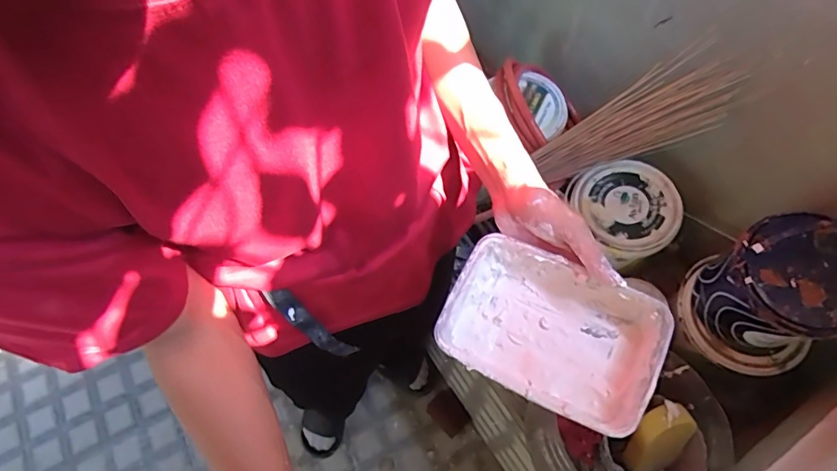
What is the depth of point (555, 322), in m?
0.37
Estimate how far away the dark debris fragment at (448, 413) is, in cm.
136.9
